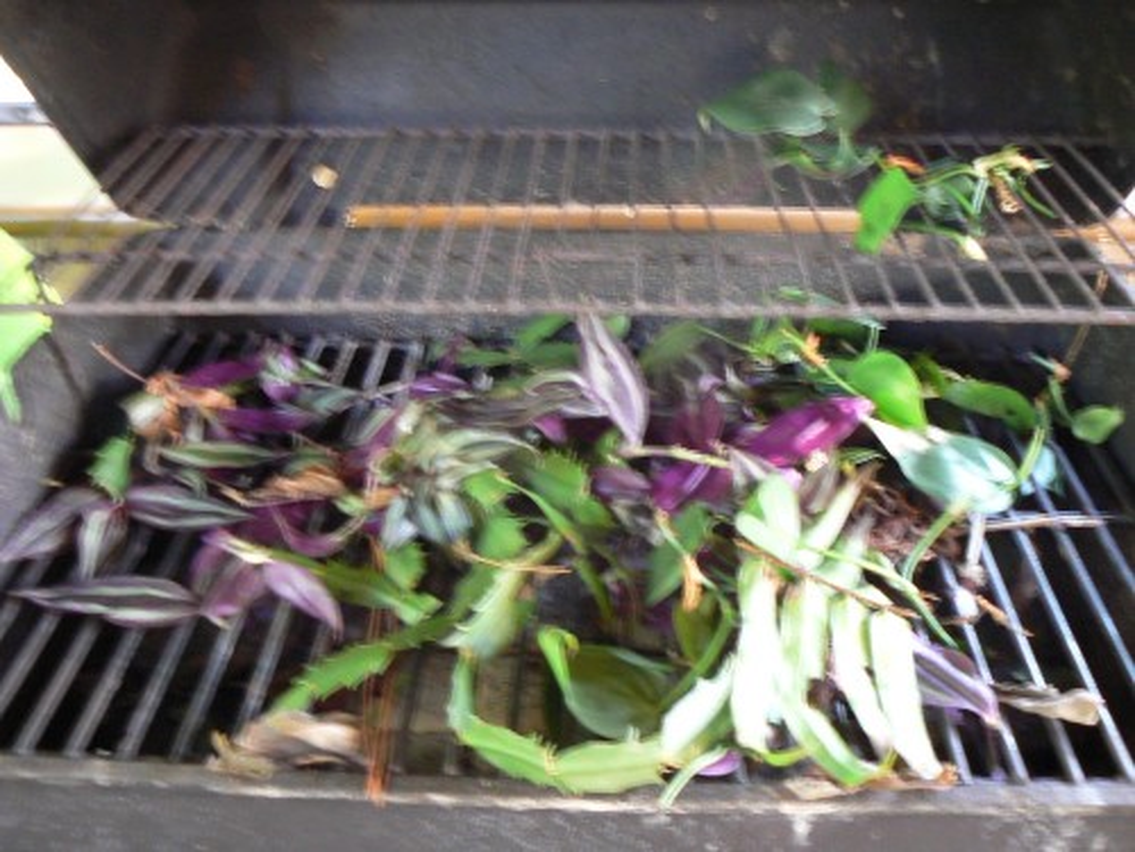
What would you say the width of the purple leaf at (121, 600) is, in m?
approx. 0.020m
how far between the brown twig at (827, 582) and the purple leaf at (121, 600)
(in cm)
approx. 30.4cm
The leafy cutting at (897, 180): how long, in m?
approx. 0.161m
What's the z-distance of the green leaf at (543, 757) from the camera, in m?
approx. 0.560m
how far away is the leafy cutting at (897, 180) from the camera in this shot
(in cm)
approx. 63.4cm
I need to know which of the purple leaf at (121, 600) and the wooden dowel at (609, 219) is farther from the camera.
the wooden dowel
